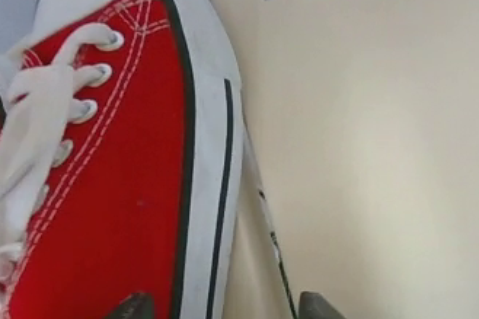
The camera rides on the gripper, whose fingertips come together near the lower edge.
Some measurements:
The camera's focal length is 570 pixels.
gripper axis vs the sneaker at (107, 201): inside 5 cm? Yes
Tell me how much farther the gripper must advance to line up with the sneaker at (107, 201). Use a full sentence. Along the gripper's pointing direction, the sneaker at (107, 201) lies ahead of the fingertips by 2.2 cm.
